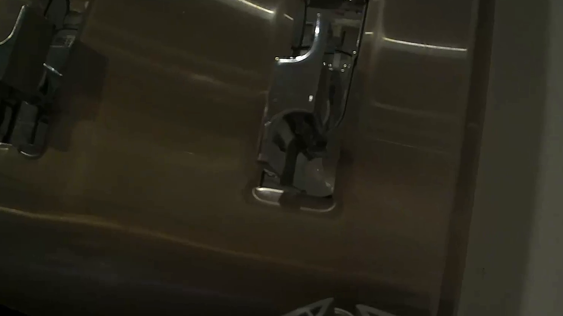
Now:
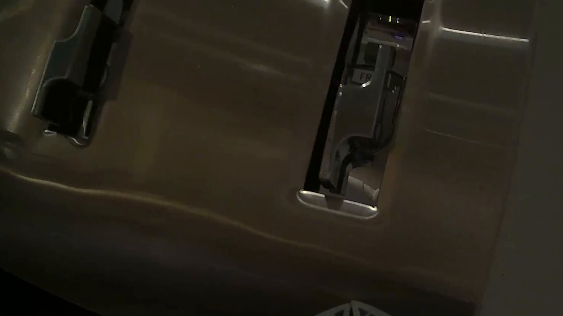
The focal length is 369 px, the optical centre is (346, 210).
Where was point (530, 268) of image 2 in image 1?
[511, 258]
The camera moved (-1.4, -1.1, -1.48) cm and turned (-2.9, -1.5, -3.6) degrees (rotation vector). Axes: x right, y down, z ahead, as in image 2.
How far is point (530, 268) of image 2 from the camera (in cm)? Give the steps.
In image 1: (511, 258)
Lens distortion: too large to triangulate
Depth ≈ 19.0 cm
